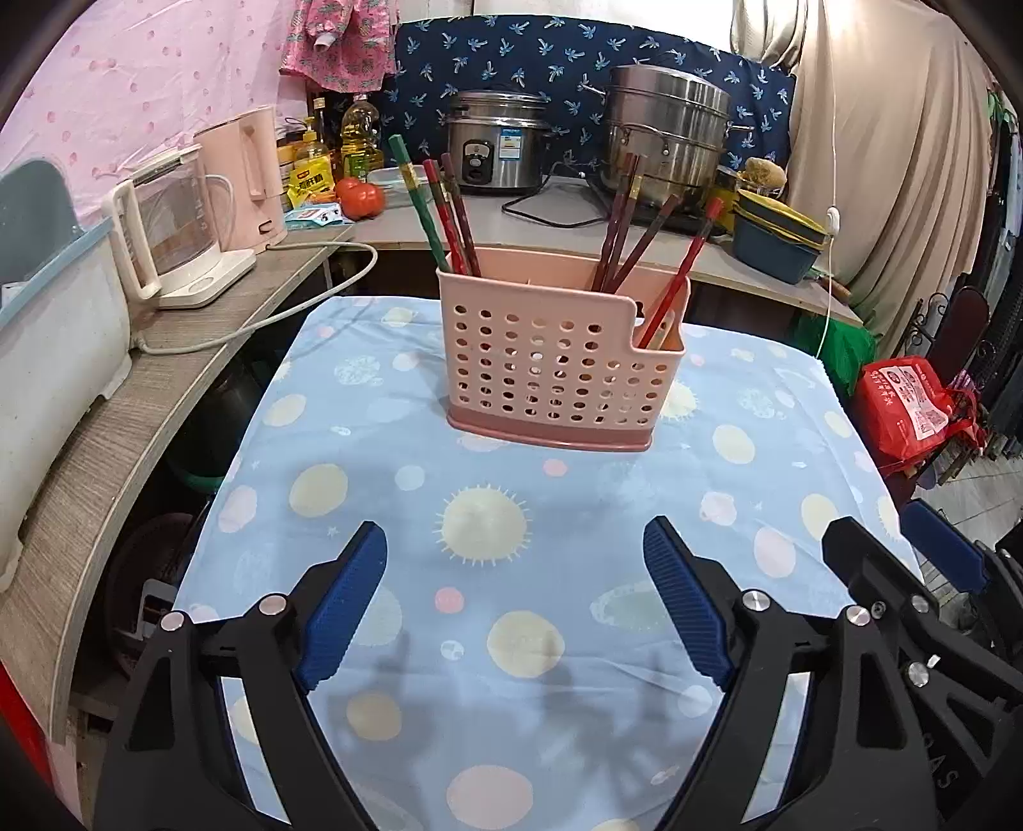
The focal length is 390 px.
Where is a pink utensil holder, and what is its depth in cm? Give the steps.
Location: (545, 365)
Edge pixels: (444, 339), (679, 361)
Apparent size = sqrt((679 - 444)^2 + (361 - 339)^2) = 236 px
Real size: about 18.0 cm
Distance from the camera = focal length * real size / apparent size = 390 * 18.0 / 236 = 29.7 cm
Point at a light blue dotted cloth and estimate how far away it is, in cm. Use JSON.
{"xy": [516, 679], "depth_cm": 20.4}
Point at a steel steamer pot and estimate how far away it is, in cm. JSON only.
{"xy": [662, 114], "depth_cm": 56.9}
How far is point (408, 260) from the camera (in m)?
0.735
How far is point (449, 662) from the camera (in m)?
0.209
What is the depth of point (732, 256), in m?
0.707
